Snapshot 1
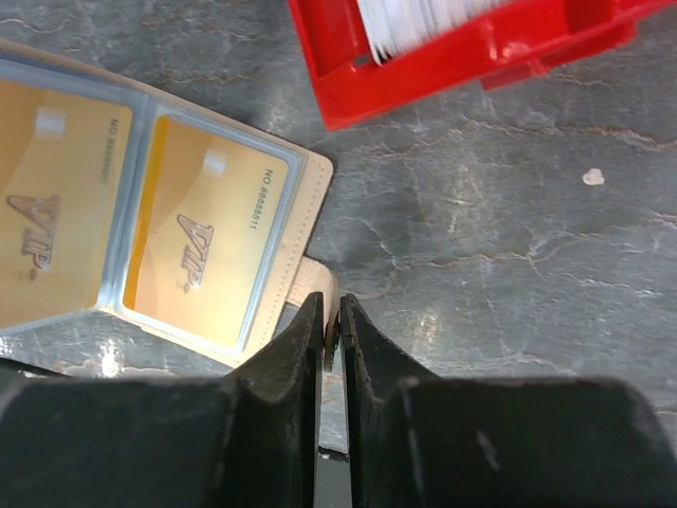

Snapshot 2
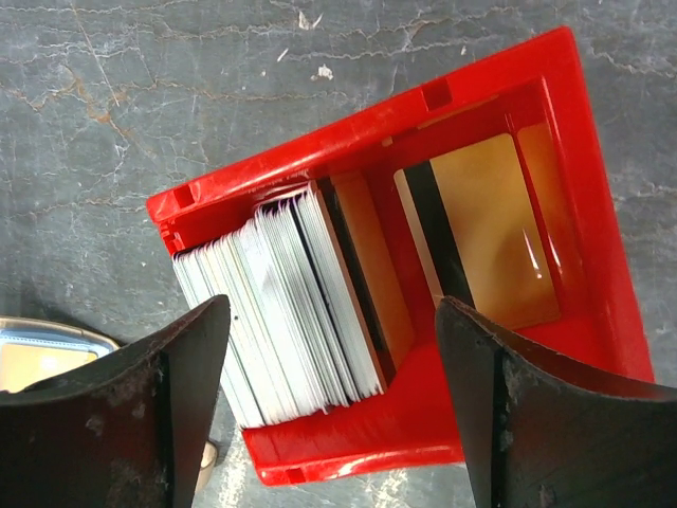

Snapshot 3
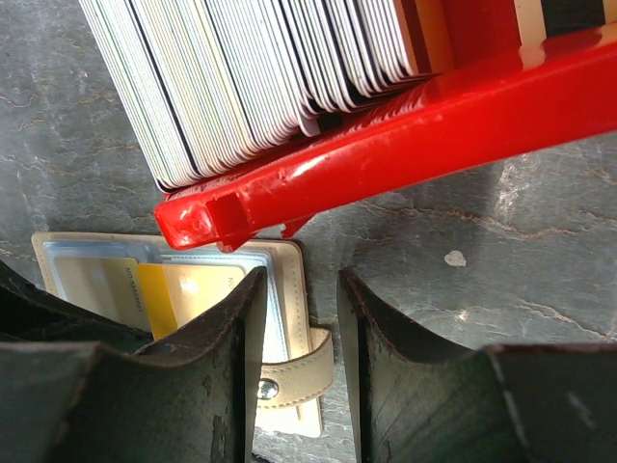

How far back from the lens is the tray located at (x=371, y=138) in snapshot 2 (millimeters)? 119
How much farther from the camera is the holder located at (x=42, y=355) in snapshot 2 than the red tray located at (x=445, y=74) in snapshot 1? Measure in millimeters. 189
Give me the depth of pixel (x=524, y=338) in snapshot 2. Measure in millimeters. 102
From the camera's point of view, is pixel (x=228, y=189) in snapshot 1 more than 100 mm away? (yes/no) yes
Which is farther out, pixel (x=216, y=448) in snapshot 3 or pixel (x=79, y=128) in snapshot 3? pixel (x=79, y=128) in snapshot 3
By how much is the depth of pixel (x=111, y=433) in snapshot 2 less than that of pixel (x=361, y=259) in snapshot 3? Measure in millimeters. 77
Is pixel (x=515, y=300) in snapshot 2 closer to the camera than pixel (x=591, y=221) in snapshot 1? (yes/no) no
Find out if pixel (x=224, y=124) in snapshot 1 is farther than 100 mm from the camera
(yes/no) yes
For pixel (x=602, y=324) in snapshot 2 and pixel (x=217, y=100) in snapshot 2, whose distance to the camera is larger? pixel (x=217, y=100) in snapshot 2
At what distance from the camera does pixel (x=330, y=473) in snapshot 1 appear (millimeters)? 205
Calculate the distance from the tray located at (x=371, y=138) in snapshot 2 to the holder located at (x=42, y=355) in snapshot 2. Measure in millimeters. 275
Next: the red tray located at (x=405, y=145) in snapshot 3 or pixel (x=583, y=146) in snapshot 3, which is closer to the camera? red tray located at (x=405, y=145) in snapshot 3
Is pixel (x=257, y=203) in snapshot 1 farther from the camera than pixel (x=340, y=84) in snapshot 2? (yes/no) no
